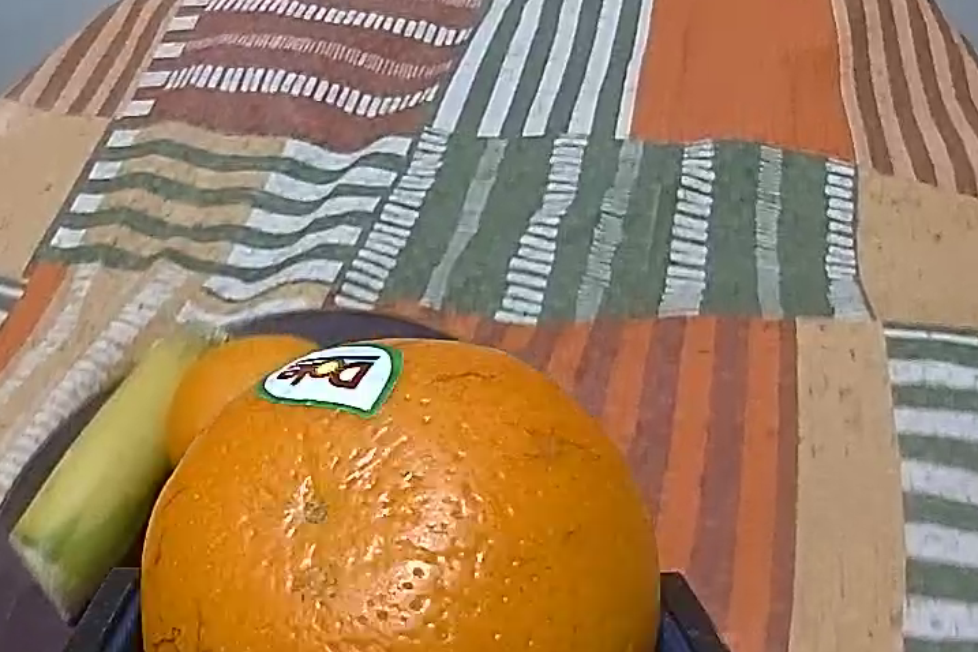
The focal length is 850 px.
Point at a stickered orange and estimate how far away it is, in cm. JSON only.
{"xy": [403, 557], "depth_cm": 8.7}
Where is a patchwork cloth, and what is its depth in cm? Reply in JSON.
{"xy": [684, 150], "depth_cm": 37.5}
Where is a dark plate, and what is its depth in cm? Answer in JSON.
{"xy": [17, 624], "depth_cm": 25.3}
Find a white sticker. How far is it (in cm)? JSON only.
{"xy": [349, 378], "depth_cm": 10.2}
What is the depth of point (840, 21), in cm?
42.1
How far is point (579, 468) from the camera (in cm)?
9.7
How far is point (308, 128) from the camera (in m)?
0.449
